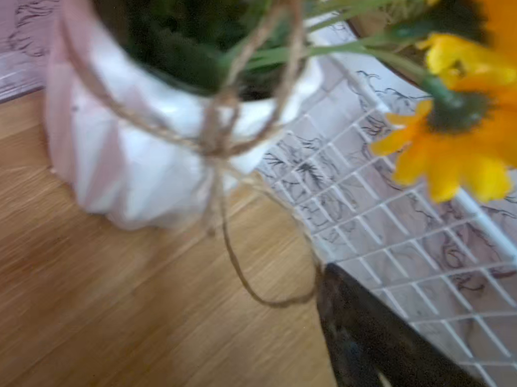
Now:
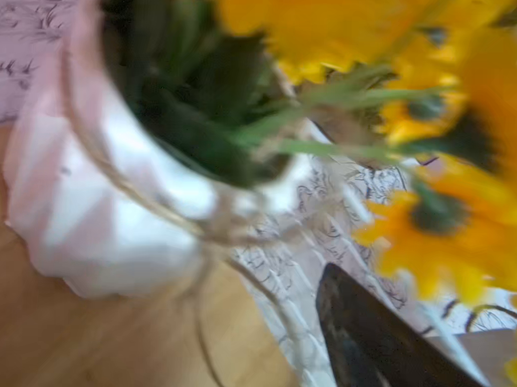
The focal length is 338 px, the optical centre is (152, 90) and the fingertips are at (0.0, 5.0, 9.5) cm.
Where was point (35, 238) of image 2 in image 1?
[73, 179]
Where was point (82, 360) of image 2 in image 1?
[128, 284]
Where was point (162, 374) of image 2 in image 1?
[203, 293]
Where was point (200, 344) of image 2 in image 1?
[235, 265]
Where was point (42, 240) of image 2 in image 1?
[78, 179]
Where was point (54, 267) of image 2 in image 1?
[94, 204]
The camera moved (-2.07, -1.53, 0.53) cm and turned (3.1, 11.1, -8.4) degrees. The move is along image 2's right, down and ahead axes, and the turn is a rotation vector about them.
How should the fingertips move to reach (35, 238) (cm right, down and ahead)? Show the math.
Match in image 1: (73, 179)
Lens distortion: small
Corrected for the turn = (73, 179) rotated by (-3.1, -11.1, 8.4) degrees = (-17, 187)
Shift in x = -17 - 35 = -52 px
Pixels from centre = -17 - 152 = -169 px
Depth = (focal length * move right - pixels from centre * move ahead) / shift = (338 * (-2.07) - (-169) * 0.53) / (-52) = (-699.66 - (-89.57)) / (-52) = -610.09 / (-52) = 11.7 cm
Right of the camera ~ -4.0 cm
Down from the camera ~ 4.8 cm
From the fingertips = (right, down, depth) - fingertips = (-4.0, 4.8, 11.7) - (0.0, 5.0, 9.5) = (-4.0, -0.2, 2.2) cm
If I closed now, would that point be between the fingertips? no
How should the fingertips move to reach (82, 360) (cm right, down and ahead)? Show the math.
Match in image 1: (128, 284)
Lens distortion: small
Corrected for the turn = (128, 284) rotated by (-3.1, -11.1, 8.4) degrees = (26, 307)
Shift in x = 26 - 82 = -56 px
Pixels from centre = 26 - 152 = -126 px
Depth = (focal length * move right - pixels from centre * move ahead) / shift = (338 * (-2.07) - (-126) * 0.53) / (-56) = (-699.66 - (-66.78)) / (-56) = -632.88 / (-56) = 11.3 cm
Right of the camera ~ -2.3 cm
Down from the camera ~ 8.5 cm
From the fingertips = (right, down, depth) - fingertips = (-2.3, 8.5, 11.3) - (0.0, 5.0, 9.5) = (-2.3, 3.5, 1.8) cm
If I closed now, would that point be between the fingertips? no
